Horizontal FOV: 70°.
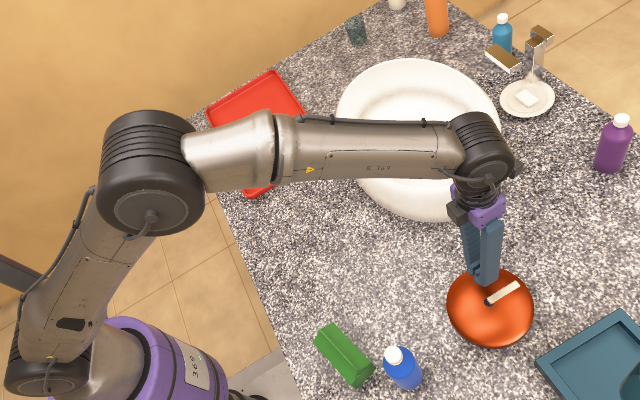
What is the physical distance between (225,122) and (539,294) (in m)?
1.128

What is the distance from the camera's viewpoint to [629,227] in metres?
1.014

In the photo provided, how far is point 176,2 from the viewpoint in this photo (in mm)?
1964

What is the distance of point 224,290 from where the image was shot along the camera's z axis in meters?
2.313

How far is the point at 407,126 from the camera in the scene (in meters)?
0.595

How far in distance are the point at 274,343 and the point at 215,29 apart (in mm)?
1463

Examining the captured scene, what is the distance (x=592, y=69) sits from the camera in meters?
2.316

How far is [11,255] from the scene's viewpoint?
250.7 centimetres

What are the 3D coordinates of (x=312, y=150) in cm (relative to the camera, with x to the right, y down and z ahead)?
(-0.9, -5.8, 54.1)

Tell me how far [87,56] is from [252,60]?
0.747 metres

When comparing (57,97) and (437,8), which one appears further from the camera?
(57,97)

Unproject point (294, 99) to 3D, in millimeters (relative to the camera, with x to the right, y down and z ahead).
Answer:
(-86, -337, 1542)

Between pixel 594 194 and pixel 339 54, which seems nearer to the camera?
pixel 594 194

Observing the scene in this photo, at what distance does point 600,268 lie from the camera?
98.9cm

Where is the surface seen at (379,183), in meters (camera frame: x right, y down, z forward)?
(0.146, -0.040, 1.124)

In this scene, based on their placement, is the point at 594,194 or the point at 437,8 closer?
the point at 594,194

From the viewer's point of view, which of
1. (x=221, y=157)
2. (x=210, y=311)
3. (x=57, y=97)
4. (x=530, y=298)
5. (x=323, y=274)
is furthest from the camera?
(x=210, y=311)

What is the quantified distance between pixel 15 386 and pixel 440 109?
3.946ft

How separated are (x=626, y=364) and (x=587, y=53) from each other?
6.612 feet

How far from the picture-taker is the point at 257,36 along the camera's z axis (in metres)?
2.234

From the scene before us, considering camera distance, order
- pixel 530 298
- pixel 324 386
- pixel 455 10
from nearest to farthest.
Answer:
pixel 530 298 → pixel 324 386 → pixel 455 10

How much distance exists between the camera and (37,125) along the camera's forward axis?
207.3cm

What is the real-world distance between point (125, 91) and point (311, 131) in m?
1.879
